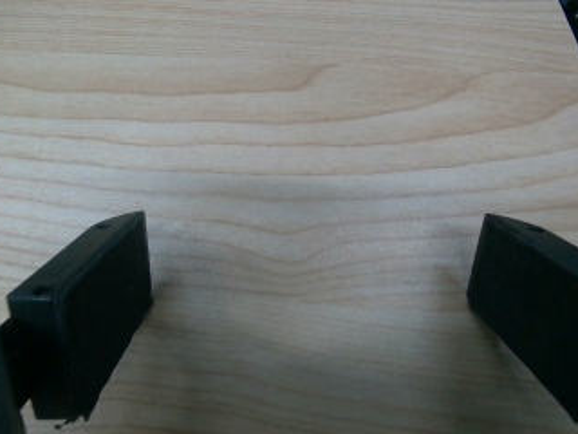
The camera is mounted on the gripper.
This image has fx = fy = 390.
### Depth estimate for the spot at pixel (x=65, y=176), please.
Approximately 11.5 centimetres

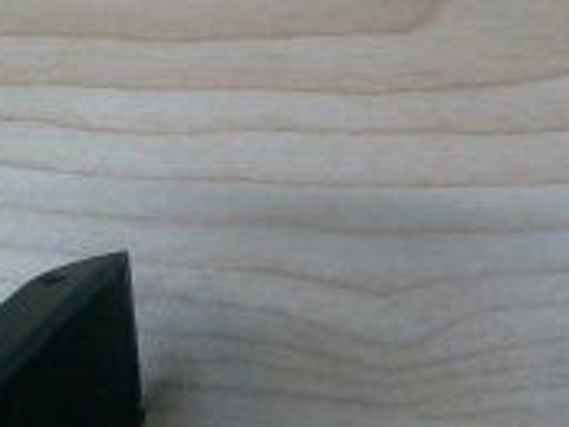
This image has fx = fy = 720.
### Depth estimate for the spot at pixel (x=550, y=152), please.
Approximately 11.8 centimetres

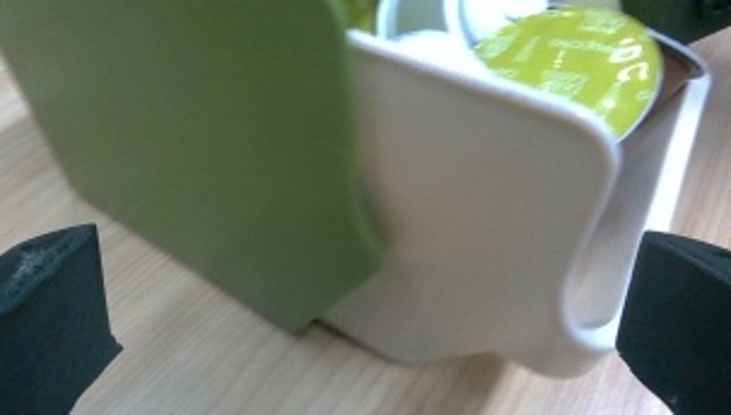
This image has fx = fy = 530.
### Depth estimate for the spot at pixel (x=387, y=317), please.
Approximately 15.6 centimetres

